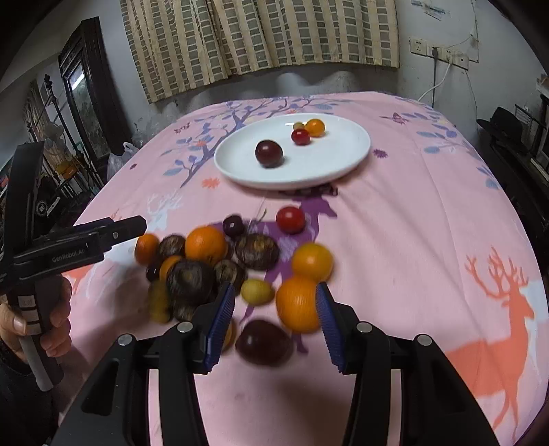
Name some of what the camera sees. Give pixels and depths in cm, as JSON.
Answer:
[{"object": "orange", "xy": [298, 304], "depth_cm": 14.2}, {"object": "red tomato", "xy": [290, 220], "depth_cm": 22.2}]

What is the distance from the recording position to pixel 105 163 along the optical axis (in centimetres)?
131.4

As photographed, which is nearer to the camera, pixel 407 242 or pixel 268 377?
pixel 268 377

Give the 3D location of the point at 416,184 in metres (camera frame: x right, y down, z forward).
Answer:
(0.196, -0.069, 0.241)

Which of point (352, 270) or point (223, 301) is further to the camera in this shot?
point (352, 270)

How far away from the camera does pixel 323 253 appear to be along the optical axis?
0.173m

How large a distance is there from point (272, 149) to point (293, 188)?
0.255 feet

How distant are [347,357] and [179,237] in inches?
8.87

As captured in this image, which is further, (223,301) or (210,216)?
(210,216)

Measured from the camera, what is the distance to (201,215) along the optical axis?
0.919 feet

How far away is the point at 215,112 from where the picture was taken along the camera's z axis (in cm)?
59.6

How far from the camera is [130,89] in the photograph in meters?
0.993

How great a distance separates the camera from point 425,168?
25.7cm

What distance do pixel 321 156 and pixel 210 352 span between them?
0.315 meters

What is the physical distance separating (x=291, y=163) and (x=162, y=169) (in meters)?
0.298

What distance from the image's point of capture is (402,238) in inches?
7.25

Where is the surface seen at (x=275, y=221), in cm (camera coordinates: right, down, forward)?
(-0.1, -1.4, 24.9)

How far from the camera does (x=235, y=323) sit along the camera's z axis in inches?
6.93
